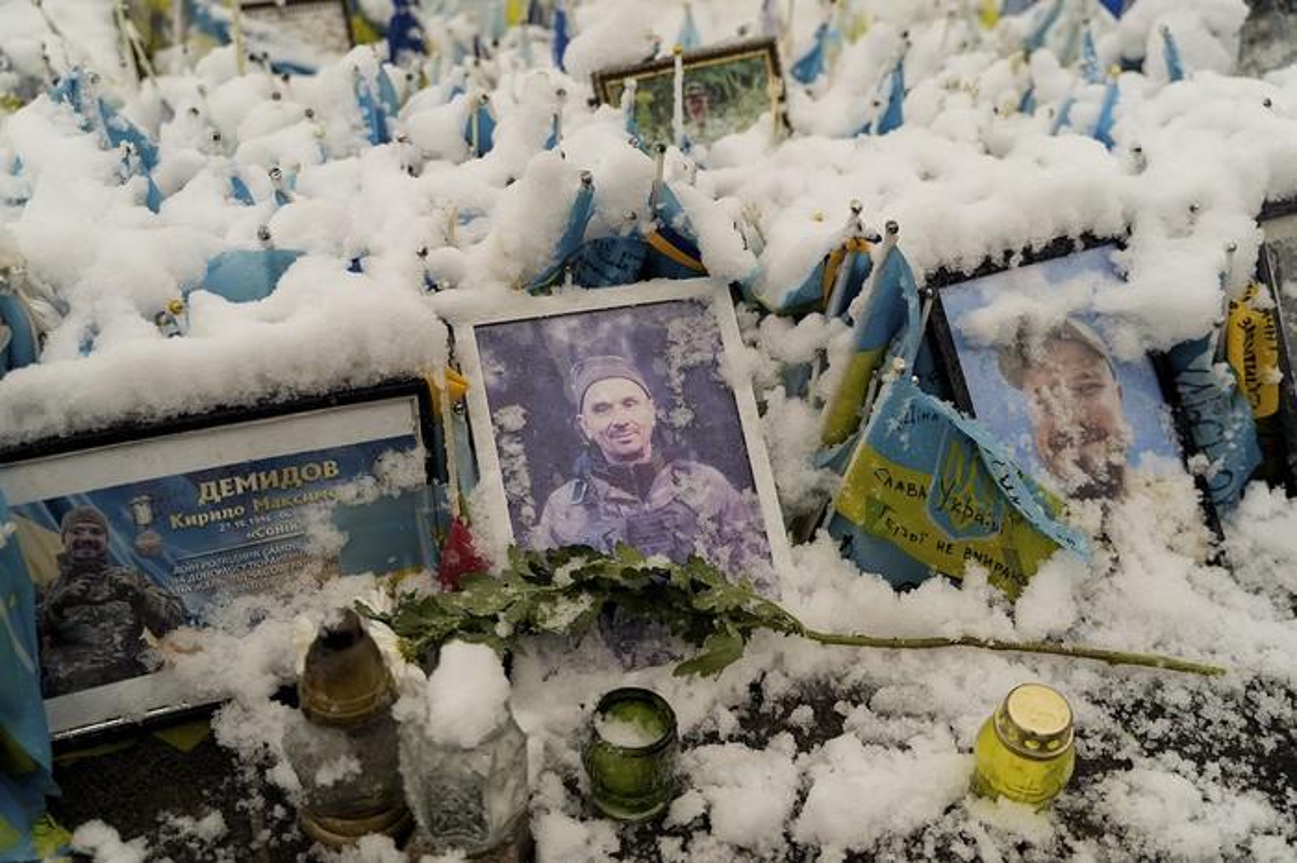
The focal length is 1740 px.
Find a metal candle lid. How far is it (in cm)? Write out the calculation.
Position in the image: (343, 675)
Edge pixels: (343, 610), (345, 726)
Size in pixels = √((345 − 343)² + (726 − 610)²) = 116 px
Actual size ≈ 7.7 cm
Distance = focal length × actual size / size in pixels = 1740 × 7.7 / 116 = 115.5 cm
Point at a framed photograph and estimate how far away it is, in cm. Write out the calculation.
Position in the image: (621, 425)
Edge pixels: (458, 321), (784, 539)
Size in pixels = √((784 − 458)² + (539 − 321)²) = 392 px
Actual size ≈ 32.2 cm
Distance = focal length × actual size / size in pixels = 1740 × 32.2 / 392 = 142.9 cm
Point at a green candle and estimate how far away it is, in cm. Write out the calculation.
Position in the image: (632, 754)
Edge pixels: (630, 819), (632, 687)
Size in pixels = √((632 − 630)² + (819 − 687)²) = 132 px
Actual size ≈ 9.4 cm
Distance = focal length × actual size / size in pixels = 1740 × 9.4 / 132 = 123.9 cm
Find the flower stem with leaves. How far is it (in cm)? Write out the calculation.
Position in the image: (653, 597)
Edge pixels: (364, 604), (1223, 671)
Size in pixels = √((1223 − 364)² + (671 − 604)²) = 862 px
Actual size ≈ 66.1 cm
Distance = focal length × actual size / size in pixels = 1740 × 66.1 / 862 = 133.4 cm
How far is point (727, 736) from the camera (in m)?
1.325
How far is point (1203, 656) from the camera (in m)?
1.400
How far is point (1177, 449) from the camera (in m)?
1.516
